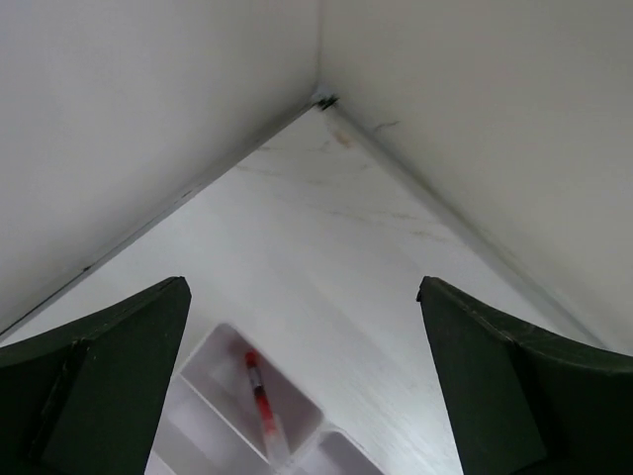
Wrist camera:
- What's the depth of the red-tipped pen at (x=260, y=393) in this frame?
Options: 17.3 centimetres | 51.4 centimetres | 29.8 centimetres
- 29.8 centimetres
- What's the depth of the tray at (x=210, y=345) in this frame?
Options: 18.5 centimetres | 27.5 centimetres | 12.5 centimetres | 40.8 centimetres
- 27.5 centimetres
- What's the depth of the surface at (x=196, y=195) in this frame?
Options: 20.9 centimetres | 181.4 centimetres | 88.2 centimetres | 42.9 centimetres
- 42.9 centimetres
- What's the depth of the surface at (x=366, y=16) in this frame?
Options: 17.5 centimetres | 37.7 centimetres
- 37.7 centimetres
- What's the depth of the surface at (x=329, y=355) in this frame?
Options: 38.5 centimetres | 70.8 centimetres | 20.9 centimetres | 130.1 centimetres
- 38.5 centimetres
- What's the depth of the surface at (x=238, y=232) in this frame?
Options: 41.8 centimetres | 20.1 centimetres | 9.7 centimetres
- 41.8 centimetres
